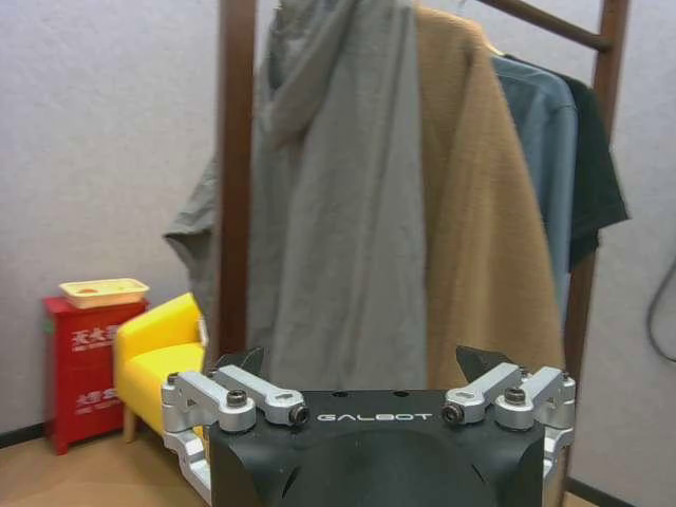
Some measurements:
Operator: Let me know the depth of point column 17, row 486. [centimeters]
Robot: Its depth is about 140.8 centimeters.
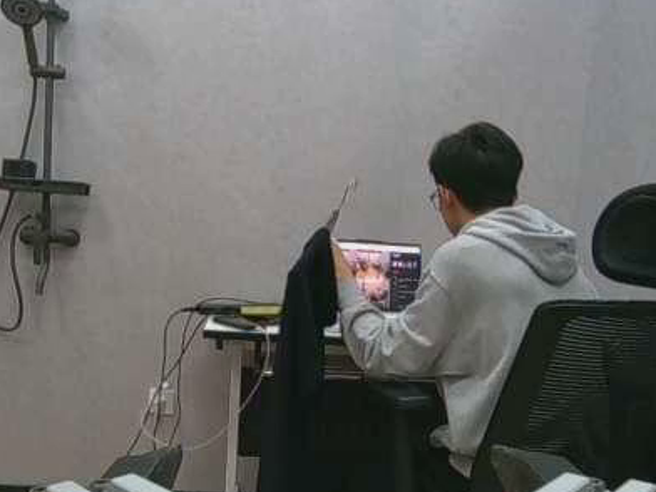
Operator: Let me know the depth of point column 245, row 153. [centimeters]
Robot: Its depth is about 230.0 centimeters.
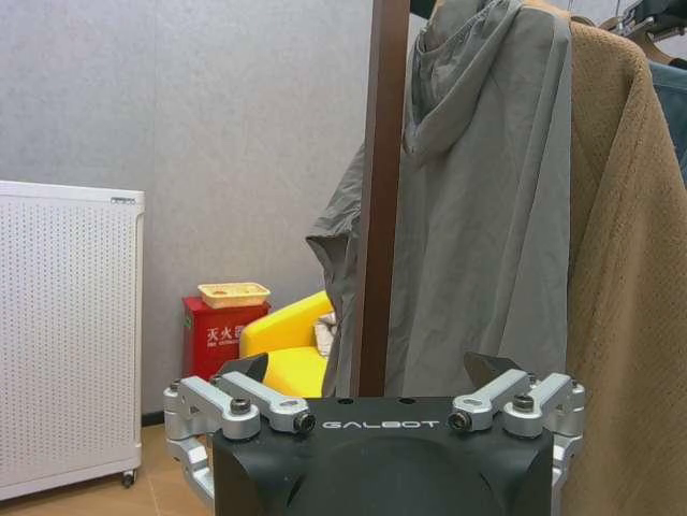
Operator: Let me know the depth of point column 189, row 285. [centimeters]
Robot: Its depth is about 201.0 centimeters.
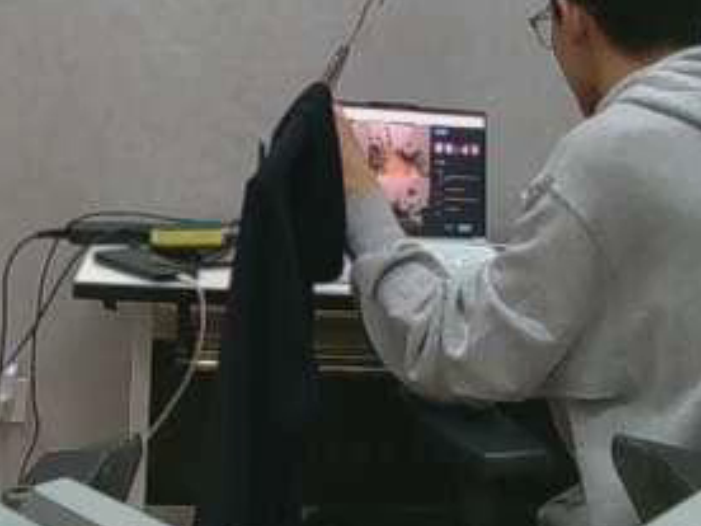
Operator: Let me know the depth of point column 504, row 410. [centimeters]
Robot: Its depth is about 106.2 centimeters.
